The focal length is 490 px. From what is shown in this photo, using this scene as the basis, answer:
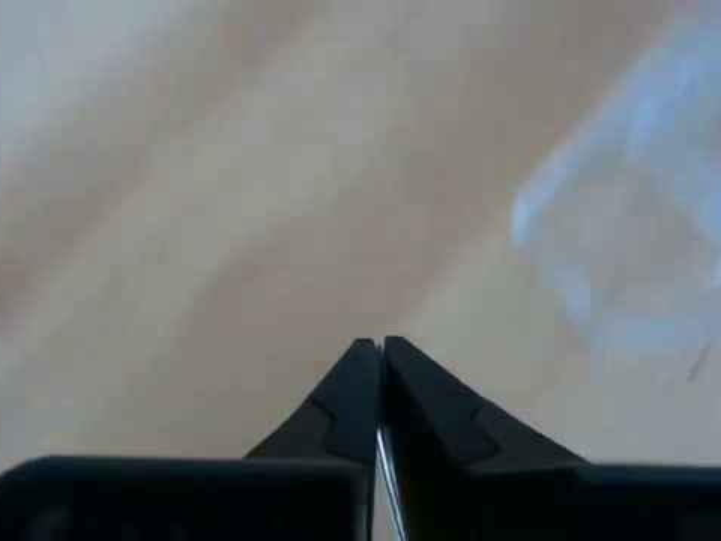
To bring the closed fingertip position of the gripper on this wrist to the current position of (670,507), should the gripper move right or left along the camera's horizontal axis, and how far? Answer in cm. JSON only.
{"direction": "right", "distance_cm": 2.2}

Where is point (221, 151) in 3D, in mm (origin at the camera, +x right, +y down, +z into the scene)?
(-50, -43, 172)

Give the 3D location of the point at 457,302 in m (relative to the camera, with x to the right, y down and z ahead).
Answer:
(0.031, 0.011, 0.161)

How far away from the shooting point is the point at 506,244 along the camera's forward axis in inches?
6.61

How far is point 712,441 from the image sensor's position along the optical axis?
15.3 cm

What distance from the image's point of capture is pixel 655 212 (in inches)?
6.87

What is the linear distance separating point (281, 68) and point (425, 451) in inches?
6.34

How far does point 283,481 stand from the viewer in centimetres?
3.3

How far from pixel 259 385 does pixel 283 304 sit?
27 mm

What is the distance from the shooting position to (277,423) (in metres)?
0.15

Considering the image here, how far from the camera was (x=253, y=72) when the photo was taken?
18.2 cm

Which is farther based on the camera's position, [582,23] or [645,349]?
[582,23]

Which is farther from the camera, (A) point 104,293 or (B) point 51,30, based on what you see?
(B) point 51,30

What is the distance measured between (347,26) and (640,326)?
0.493ft

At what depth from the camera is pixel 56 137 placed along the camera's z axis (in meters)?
0.17

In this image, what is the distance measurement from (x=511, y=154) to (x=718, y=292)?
8.0cm

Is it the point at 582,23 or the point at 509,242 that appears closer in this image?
the point at 509,242

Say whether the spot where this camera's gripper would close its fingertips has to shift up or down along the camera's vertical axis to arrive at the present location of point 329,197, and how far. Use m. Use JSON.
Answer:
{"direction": "up", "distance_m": 0.045}

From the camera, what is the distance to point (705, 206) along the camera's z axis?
176mm

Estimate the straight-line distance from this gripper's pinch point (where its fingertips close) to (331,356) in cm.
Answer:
4.5

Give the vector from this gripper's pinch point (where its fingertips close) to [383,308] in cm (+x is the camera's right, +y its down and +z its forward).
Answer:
(0.7, -0.8, 4.9)

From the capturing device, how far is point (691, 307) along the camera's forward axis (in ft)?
0.54

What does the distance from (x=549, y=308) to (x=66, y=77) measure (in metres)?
0.20

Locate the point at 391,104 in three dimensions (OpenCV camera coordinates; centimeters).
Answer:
(1.1, -6.1, 18.1)

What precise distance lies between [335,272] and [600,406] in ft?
0.30
